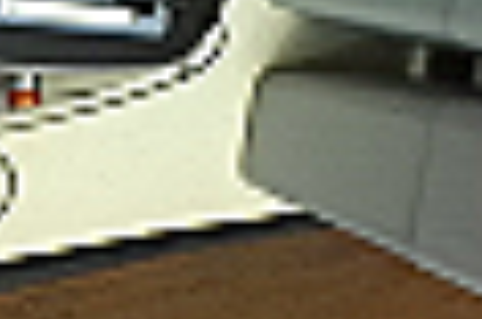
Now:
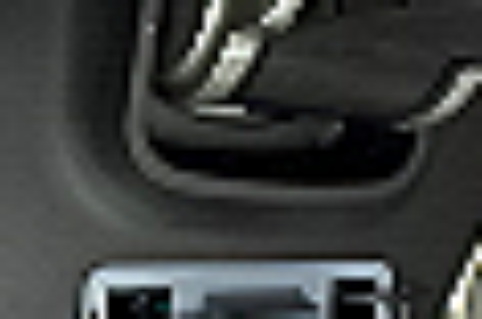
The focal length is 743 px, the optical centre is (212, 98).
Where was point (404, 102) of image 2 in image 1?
out of view
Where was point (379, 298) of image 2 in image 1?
out of view
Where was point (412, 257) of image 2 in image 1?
out of view
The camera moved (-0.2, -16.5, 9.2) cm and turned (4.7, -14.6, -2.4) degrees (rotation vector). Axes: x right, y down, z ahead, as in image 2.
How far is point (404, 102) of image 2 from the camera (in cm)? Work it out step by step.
Match in image 1: out of view, so can't triangulate
Depth ≈ 42.2 cm
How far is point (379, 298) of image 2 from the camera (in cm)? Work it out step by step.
Match in image 1: out of view, so can't triangulate
Depth ≈ 51.0 cm
